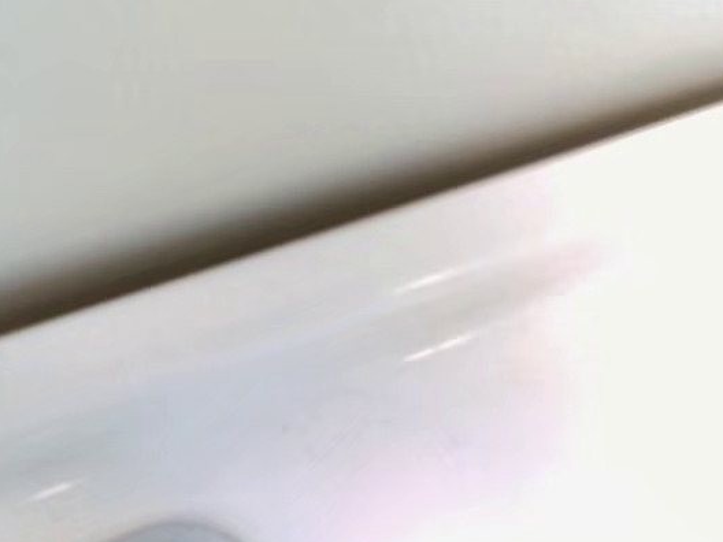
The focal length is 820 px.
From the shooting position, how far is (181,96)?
29.5cm

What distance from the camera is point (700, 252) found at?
35.8cm

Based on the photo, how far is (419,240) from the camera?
0.337 metres

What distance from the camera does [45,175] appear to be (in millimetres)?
295

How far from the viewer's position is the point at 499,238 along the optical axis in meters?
0.343

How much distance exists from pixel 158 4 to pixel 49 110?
0.169 ft

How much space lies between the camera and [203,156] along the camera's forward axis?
0.308 meters

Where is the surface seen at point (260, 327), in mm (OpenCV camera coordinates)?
(-39, 22, 322)

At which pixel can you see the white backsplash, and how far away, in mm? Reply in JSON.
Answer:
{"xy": [343, 288], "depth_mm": 329}

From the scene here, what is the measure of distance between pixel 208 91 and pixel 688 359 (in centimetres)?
22.7

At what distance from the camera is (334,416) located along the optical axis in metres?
0.322

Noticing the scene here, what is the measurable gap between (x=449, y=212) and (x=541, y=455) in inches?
4.19

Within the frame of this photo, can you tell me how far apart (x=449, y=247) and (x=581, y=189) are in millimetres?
64

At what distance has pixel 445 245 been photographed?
0.339 metres

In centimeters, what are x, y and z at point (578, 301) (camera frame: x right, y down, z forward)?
(9.2, 1.3, 34.6)
